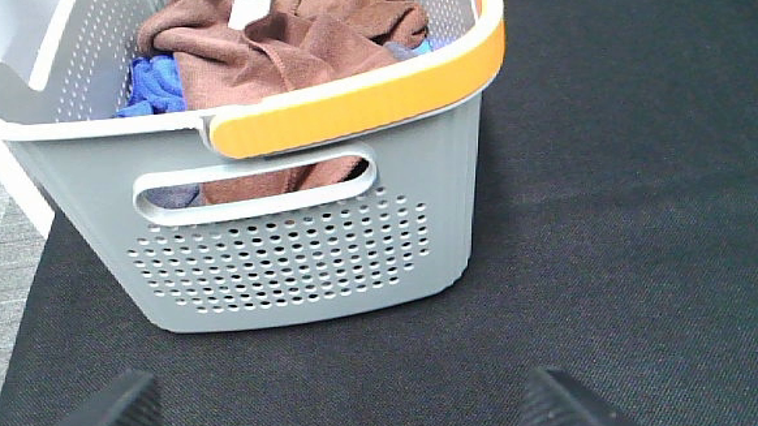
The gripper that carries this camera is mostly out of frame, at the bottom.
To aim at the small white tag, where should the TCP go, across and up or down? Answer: Aiming the tool tip at the small white tag without moving forward requires 2.4 in left and 2.7 in up.
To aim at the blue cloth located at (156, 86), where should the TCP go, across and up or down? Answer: Aiming the tool tip at the blue cloth located at (156, 86) without moving forward requires 5.3 in left and 0.5 in up.
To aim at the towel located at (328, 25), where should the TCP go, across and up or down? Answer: Aiming the tool tip at the towel located at (328, 25) without moving forward requires 0.1 in left and 2.2 in up.
